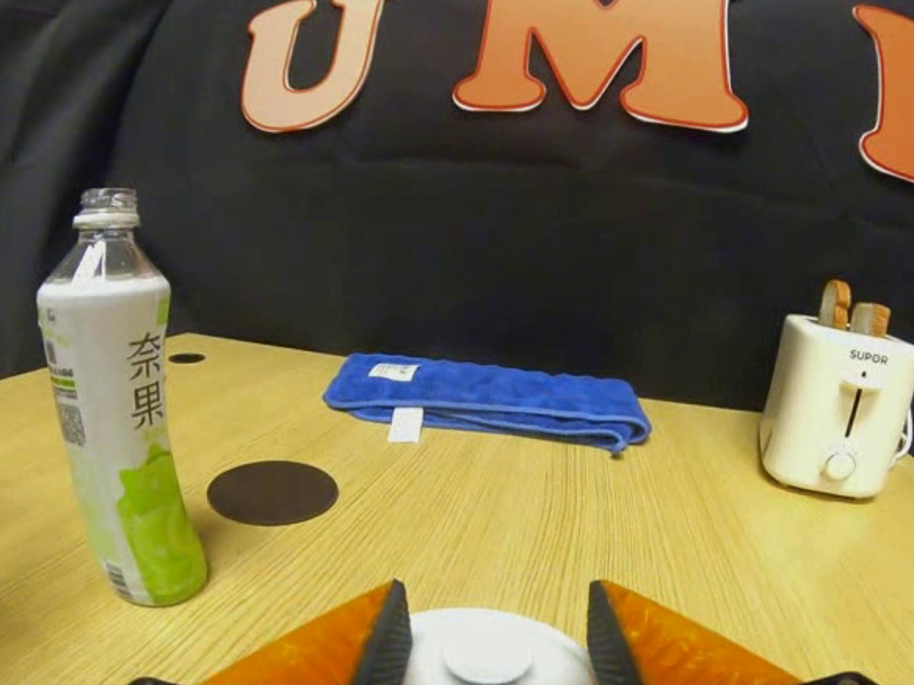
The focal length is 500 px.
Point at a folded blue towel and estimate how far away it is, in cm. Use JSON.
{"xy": [488, 400], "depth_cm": 53.5}
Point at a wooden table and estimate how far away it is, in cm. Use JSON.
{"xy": [739, 580], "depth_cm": 26.3}
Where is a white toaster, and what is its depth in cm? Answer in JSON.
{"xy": [841, 408], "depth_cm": 35.8}
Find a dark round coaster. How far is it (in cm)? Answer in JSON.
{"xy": [272, 492], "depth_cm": 32.9}
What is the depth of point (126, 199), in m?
0.150
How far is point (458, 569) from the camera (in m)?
0.267
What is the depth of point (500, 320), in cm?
68.1
